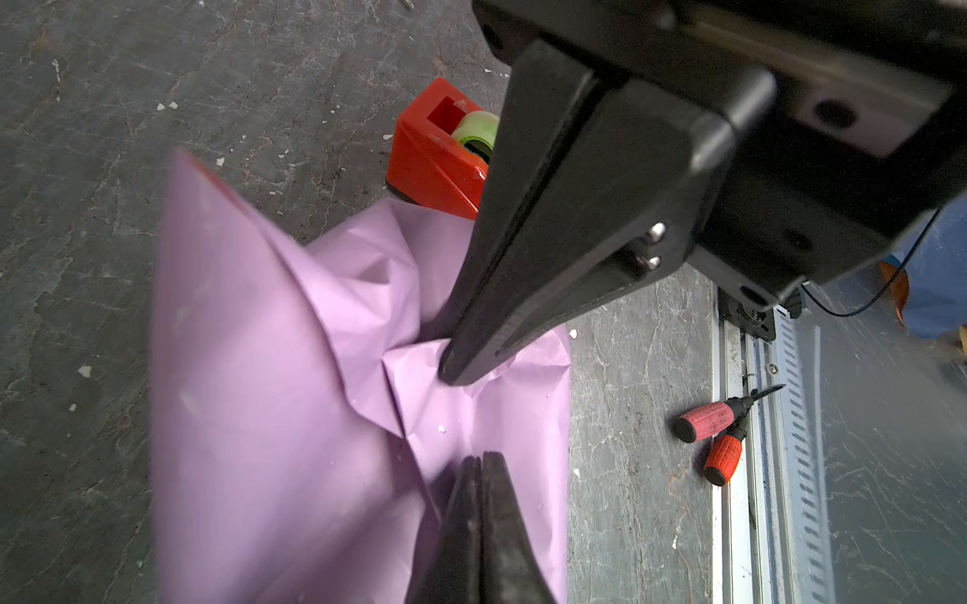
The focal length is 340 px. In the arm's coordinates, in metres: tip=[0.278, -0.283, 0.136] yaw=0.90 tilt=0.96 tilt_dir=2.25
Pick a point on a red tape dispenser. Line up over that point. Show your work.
Red tape dispenser: at (439, 157)
Going straight down, the gripper lands at: (414, 473)
Offset right in the image ≈ -0.006 m (as if seen from straight overhead; perspective puts the point's pixel right of the landing spot)
Offset up in the image ≈ 0.181 m
Image right, in the arm's axes = (cos(yaw), sin(yaw)) = (cos(0.90), sin(0.90)) = (0.622, 0.783)
Image up, in the arm's axes = (-sin(yaw), cos(yaw)) = (-0.783, 0.622)
Move = offset right × image right + offset up × image up = -0.006 × (0.622, 0.783) + 0.181 × (-0.783, 0.622) = (-0.145, 0.108) m
Goal = tip + move = (0.278, -0.283) + (-0.145, 0.108) = (0.133, -0.175) m
Length of the move = √((-0.145)² + 0.108²) = 0.181 m
Lined up already (within 0.02 m)? 0.181 ≥ 0.02, so no
